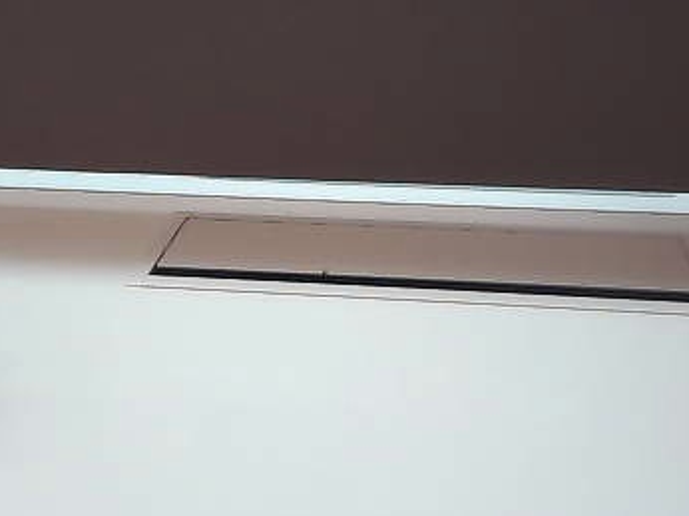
The range from the camera to pixel (56, 214) is 72.2 centimeters.
Of pixel (212, 281) and pixel (658, 405), the one farther from the camera is pixel (212, 281).
The picture puts pixel (311, 385) at a depth of 51.2 centimeters.
